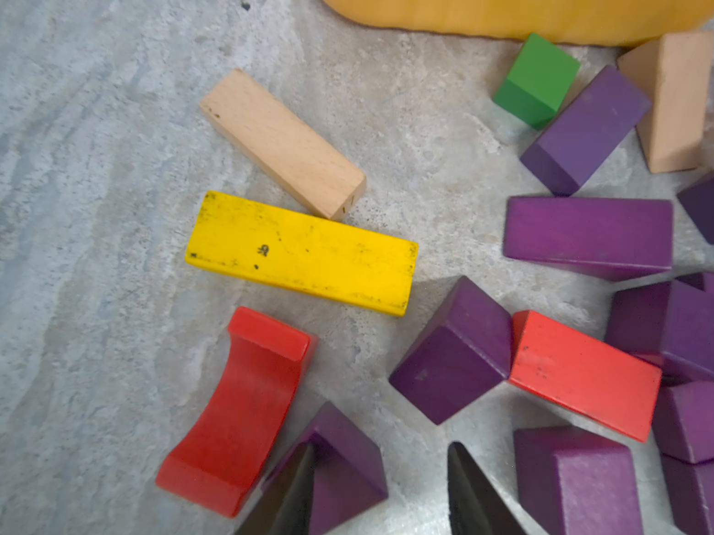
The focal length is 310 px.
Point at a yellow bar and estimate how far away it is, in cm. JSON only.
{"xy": [302, 252], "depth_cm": 12.3}
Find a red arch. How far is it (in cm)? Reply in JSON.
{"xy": [238, 414], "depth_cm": 11.4}
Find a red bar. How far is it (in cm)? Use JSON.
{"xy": [581, 375], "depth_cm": 12.4}
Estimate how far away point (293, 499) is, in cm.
7.2
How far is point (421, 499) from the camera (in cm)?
12.6
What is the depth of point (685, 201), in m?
0.155
